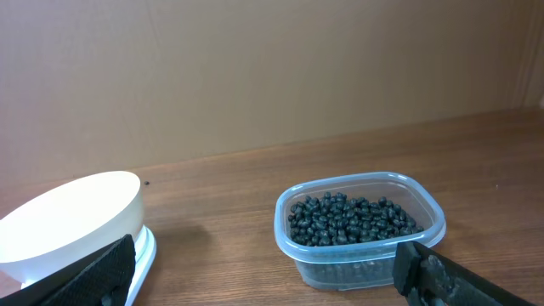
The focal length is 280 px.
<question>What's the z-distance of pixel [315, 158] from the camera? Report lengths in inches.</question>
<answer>21.6 in</answer>
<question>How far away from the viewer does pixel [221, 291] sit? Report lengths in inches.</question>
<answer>12.1 in</answer>
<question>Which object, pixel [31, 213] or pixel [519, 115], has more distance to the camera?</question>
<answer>Pixel [519, 115]</answer>
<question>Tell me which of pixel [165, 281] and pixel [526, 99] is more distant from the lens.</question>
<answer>Pixel [526, 99]</answer>
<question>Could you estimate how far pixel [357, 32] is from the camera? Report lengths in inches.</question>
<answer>21.0 in</answer>
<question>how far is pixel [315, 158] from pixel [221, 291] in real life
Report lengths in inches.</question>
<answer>12.4 in</answer>
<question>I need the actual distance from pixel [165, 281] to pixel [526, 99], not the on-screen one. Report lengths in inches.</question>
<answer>30.4 in</answer>
